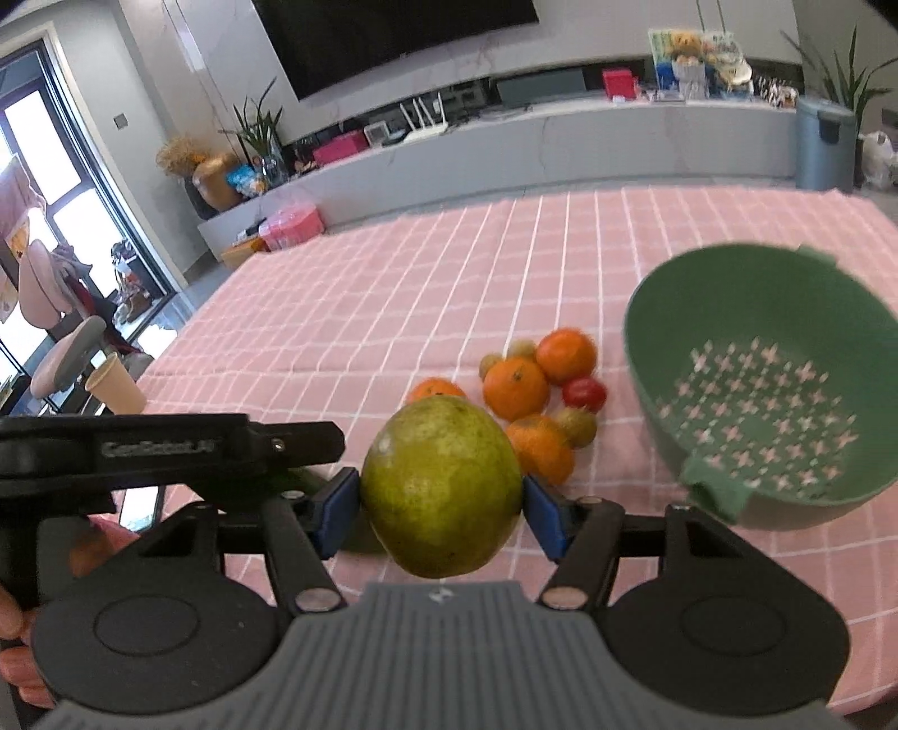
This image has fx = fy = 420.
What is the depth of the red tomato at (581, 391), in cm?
27.7
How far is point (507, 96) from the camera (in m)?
1.590
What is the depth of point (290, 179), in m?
2.036
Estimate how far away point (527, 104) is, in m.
1.567
